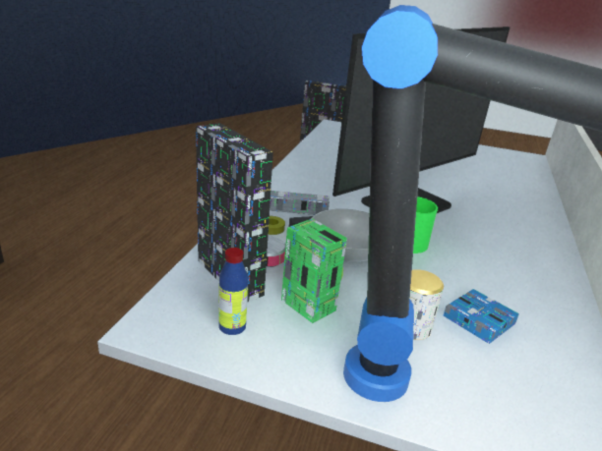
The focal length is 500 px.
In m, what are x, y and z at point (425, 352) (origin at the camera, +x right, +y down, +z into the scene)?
(0.219, 0.224, 0.897)

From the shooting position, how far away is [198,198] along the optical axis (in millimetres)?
1012

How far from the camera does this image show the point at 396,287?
0.71 metres

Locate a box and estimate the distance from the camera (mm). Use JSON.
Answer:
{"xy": [298, 202], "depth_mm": 1315}

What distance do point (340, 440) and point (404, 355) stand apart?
106.2 cm

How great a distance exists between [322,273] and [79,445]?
115.9cm

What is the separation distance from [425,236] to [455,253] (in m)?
0.10

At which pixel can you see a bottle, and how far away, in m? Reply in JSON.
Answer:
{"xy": [233, 294], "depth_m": 0.847}

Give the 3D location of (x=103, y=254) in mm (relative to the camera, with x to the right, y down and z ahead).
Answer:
(-995, 149, 2507)

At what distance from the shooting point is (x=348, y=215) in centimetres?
123.5

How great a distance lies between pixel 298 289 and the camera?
940mm

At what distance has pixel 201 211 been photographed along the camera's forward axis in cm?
101.6

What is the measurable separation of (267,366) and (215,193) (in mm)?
332

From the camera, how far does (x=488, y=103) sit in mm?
1485

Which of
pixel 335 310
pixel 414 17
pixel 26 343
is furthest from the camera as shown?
pixel 26 343

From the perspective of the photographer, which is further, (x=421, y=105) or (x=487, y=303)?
(x=487, y=303)

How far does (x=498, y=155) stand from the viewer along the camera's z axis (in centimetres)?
187.5

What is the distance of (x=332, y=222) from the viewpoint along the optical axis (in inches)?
48.33

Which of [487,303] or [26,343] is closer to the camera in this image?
[487,303]
